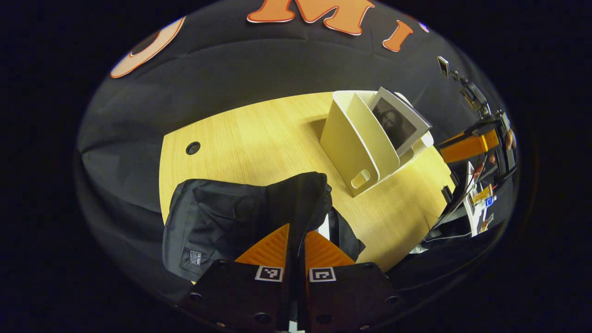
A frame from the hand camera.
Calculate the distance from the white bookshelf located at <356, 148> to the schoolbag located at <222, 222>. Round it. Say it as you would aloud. thirty-four centimetres
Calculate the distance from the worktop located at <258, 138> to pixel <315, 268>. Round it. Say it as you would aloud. forty-six centimetres
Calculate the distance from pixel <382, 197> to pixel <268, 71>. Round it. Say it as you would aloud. fifty-nine centimetres
